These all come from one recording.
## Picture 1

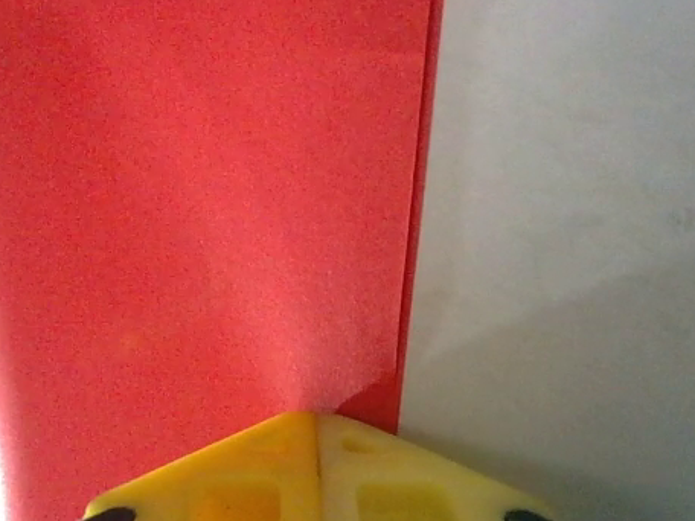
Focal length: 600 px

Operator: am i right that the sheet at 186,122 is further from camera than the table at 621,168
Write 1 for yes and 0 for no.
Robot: 1
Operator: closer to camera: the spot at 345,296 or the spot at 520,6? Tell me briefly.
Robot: Should be the spot at 520,6.
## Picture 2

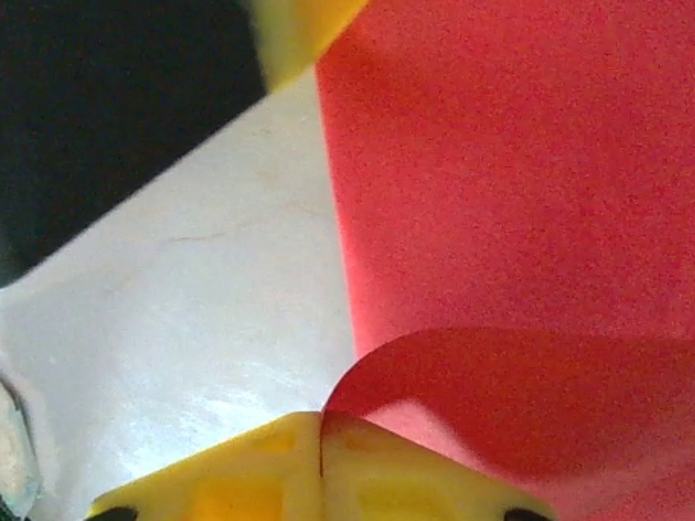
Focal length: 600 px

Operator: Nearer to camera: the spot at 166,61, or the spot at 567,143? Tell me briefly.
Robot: Pretty sure it's the spot at 166,61.
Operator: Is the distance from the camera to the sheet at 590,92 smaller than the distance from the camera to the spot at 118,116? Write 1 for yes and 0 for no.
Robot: 0
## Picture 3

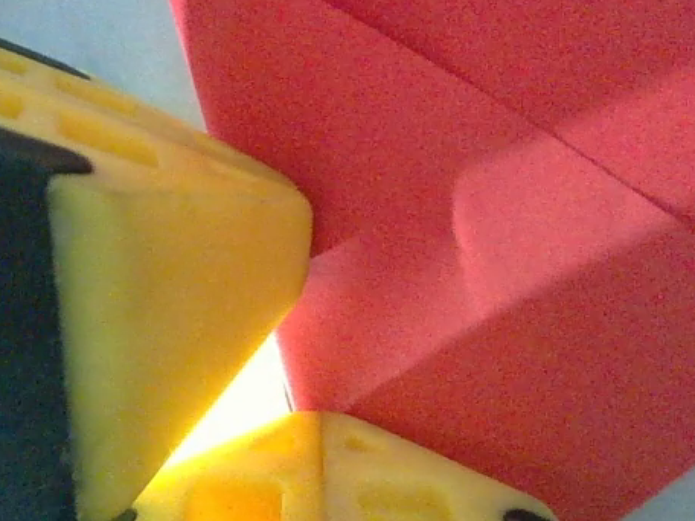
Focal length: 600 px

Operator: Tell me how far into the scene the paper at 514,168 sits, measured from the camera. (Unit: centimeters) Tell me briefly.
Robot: Estimated at 7.1 cm.
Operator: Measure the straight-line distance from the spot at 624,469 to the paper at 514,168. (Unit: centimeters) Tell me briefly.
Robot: Roughly 3.9 cm.
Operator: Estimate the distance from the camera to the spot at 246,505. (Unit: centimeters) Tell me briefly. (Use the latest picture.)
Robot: Estimated at 7.4 cm.
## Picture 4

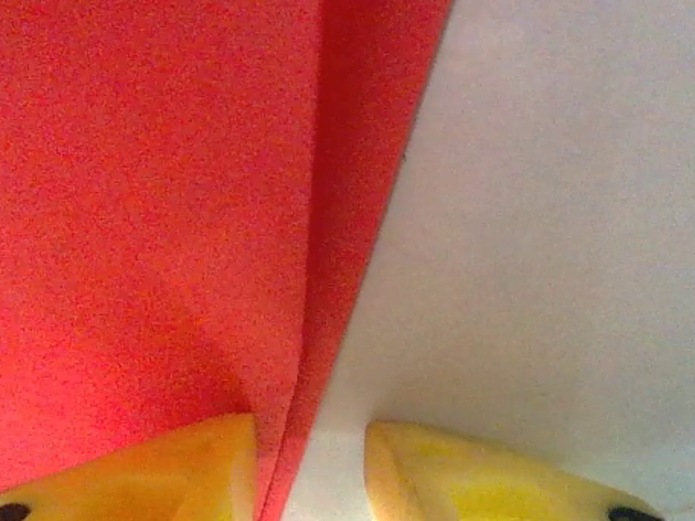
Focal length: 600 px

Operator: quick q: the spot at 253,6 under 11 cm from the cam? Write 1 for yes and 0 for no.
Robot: 1
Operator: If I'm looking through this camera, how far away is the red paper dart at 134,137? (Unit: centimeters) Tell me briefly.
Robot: I'd estimate 8.2 cm.
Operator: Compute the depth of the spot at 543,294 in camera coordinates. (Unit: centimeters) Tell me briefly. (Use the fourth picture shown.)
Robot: Looks like 7.1 cm.
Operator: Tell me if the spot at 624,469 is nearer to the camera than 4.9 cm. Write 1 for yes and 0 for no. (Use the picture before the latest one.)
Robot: 0
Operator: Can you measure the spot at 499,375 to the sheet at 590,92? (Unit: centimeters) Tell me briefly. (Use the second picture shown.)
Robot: Close to 4.8 cm.
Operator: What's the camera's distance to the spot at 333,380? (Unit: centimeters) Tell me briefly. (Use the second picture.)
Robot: It's about 13.8 cm away.
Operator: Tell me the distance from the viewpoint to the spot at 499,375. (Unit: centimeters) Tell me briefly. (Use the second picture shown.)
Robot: It's roughly 10.4 cm from the lens.
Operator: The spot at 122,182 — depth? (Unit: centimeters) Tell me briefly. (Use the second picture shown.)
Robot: The depth is 6.1 cm.
